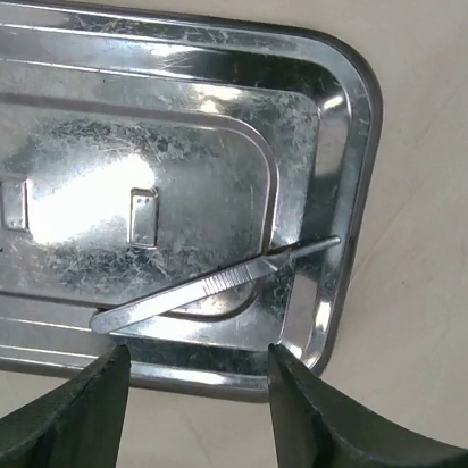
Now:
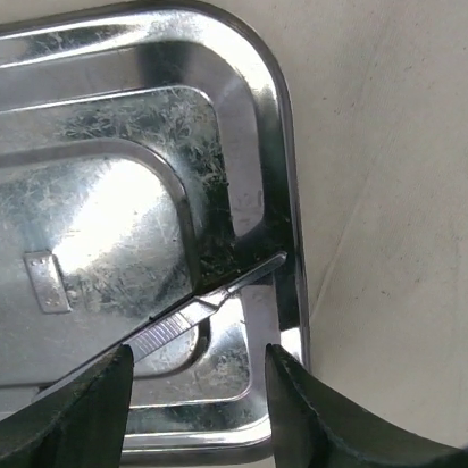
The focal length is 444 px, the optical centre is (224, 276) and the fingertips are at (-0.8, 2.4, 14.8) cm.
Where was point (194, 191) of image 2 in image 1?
[285, 174]
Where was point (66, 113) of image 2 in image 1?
[208, 90]
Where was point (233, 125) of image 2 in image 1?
[329, 133]
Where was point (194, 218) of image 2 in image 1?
[278, 195]
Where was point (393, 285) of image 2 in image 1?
[411, 279]
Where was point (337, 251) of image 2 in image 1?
[376, 245]
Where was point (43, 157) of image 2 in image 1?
[177, 118]
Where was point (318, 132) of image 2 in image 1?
[387, 154]
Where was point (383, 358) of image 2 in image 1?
[389, 334]
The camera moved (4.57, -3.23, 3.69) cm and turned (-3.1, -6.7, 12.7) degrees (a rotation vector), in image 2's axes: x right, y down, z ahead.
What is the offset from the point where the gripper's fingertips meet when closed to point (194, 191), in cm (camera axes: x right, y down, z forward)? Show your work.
Same point in image 1: (285, 174)
Lens distortion: small
Without the rotation = (285, 174) rotated by (3.1, 6.7, -12.7) degrees = (312, 129)
Shift in x = 312 − 194 = 118 px
Pixels from centre = 312 − 224 = 88 px
Depth = (focal length × move right − pixels from centre × move ahead) ÷ shift = (444 × 4.57 − 88 × 3.69) ÷ 118 = (2029.08 − 324.72) ÷ 118 = 1704.36 ÷ 118 = 14.4 cm
Right of the camera = (x − centre x) × depth ÷ focal length = (194 − 224) × 14.4 ÷ 444 = -1.0 cm
Down from the camera = (y − centre y) × depth ÷ focal length = (191 − 276) × 14.4 ÷ 444 = -2.8 cm
From the fingertips = (right, down, depth) − fingertips = (-1.0, -2.8, 14.4) − (-0.8, 2.4, 14.8) = (-0.2, -5.2, -0.4) cm
Between the fingers? no
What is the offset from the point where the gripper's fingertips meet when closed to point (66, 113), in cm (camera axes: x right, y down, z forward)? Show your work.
Same point in image 1: (208, 90)
Lens distortion: small
Without the rotation = (208, 90) rotated by (3.1, 6.7, -12.7) degrees = (216, 64)
Shift in x = 216 − 66 = 150 px
Pixels from centre = 216 − 224 = -8 px
Depth = (focal length × move right − pixels from centre × move ahead) ÷ shift = (444 × 4.57 − (-8) × 3.69) ÷ 150 = (2029.08 − (-29.52)) ÷ 150 = 2058.6 ÷ 150 = 13.7 cm
Right of the camera = (x − centre x) × depth ÷ focal length = (66 − 224) × 13.7 ÷ 444 = -4.9 cm
Down from the camera = (y − centre y) × depth ÷ focal length = (113 − 276) × 13.7 ÷ 444 = -5.0 cm
From the fingertips = (right, down, depth) − fingertips = (-4.9, -5.0, 13.7) − (-0.8, 2.4, 14.8) = (-4.1, -7.4, -1.1) cm
Between the fingers? no
